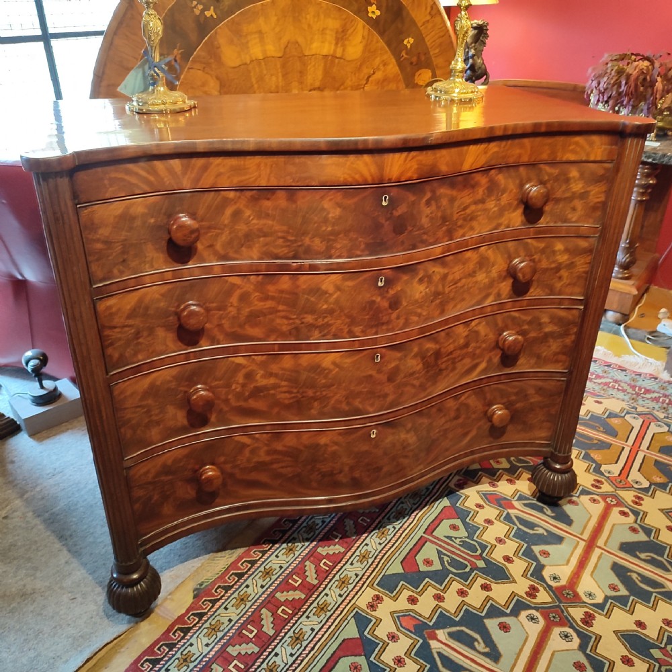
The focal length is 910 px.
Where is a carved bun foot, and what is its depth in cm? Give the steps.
Position in the image: (134, 589)
Endpoints: (110, 605), (158, 572)
Span in pixels = sqrt((158 - 110)**2 + (605 - 572)**2) = 58 px
Actual span ~ 12.1 cm
Distance = focal length * actual span / span in pixels = 910 * 12.1 / 58 = 189.8 cm
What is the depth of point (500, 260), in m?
1.925
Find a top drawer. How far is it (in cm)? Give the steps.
Position in the image: (333, 219)
Endpoints: (87, 243), (603, 191)
Span in pixels = sqrt((603 - 87)**2 + (243 - 191)**2) = 519 px
Actual span ~ 97.8 cm
Distance = focal length * actual span / span in pixels = 910 * 97.8 / 519 = 171.5 cm
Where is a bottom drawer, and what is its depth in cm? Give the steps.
Position in the image: (339, 458)
Endpoints: (134, 505), (557, 411)
Span in pixels = sqrt((557 - 134)**2 + (505 - 411)**2) = 433 px
Actual span ~ 93.7 cm
Distance = focal length * actual span / span in pixels = 910 * 93.7 / 433 = 196.9 cm
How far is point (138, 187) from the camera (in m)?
1.618
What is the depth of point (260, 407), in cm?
187.5
